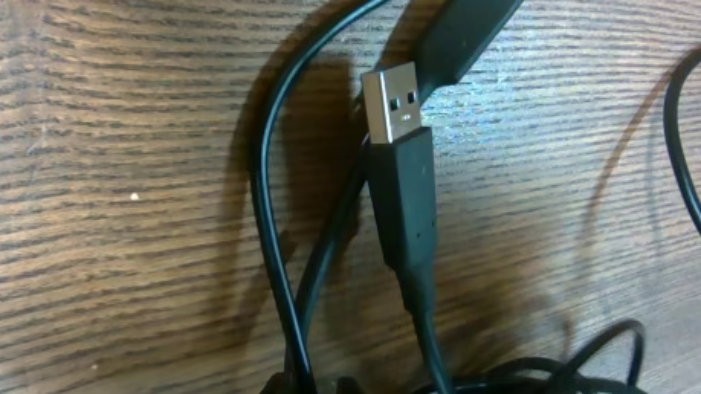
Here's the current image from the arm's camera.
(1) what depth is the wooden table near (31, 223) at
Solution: 0.075 meters.
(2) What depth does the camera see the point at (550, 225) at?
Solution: 0.147 meters.
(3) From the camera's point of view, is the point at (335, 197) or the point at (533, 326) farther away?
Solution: The point at (533, 326).
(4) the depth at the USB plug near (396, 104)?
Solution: 0.089 meters.
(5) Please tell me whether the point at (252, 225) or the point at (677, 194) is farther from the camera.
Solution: The point at (677, 194).
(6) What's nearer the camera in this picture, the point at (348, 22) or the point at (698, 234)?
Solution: The point at (348, 22).
